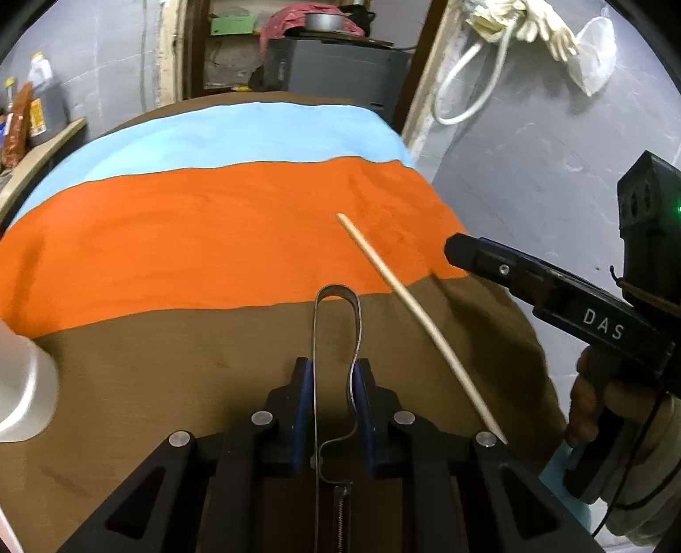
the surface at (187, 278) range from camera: 0.142 m
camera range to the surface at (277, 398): 0.085 m
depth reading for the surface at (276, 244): 0.174 m
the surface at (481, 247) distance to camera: 0.133 m
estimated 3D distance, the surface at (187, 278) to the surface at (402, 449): 0.142 m
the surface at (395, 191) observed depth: 0.251 m
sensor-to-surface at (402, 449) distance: 0.064 m
